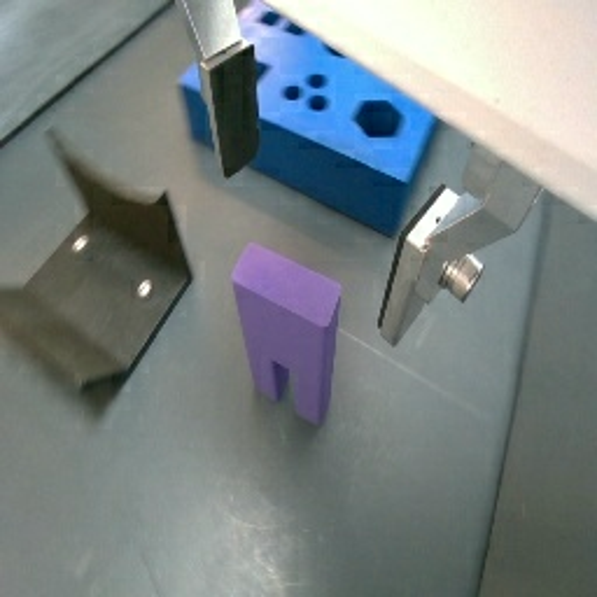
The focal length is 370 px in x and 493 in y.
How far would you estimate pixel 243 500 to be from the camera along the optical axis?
0.757ft

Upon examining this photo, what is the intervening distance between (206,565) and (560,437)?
21.7 centimetres

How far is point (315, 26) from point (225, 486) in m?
0.209

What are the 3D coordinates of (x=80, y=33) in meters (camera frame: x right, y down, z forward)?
(-0.259, -0.244, 0.442)

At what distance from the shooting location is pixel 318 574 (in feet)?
0.695

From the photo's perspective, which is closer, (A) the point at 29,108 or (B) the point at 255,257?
(B) the point at 255,257

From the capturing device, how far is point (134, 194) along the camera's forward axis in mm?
268

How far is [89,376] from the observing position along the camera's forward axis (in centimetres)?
23.6

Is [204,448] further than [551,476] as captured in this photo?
Yes

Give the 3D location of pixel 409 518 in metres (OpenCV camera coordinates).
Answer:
(0.073, 0.102, 0.223)

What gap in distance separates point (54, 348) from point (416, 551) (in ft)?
0.830

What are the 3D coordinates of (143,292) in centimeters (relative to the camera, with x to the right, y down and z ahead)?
(-11.8, -0.4, 28.9)

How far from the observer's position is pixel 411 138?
300 millimetres

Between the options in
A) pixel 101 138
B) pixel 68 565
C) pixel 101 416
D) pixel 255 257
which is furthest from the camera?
pixel 101 138

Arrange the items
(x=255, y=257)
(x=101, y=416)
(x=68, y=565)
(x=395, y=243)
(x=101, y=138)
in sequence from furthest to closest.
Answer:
(x=101, y=138)
(x=395, y=243)
(x=101, y=416)
(x=68, y=565)
(x=255, y=257)

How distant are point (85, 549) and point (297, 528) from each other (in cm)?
13.1

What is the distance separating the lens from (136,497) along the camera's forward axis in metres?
0.233

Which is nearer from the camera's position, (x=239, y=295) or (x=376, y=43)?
(x=376, y=43)

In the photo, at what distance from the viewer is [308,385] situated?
0.214 metres

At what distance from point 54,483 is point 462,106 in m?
0.280

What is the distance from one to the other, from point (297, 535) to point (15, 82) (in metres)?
0.459

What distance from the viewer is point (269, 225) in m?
0.331

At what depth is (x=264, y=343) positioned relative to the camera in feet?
0.679
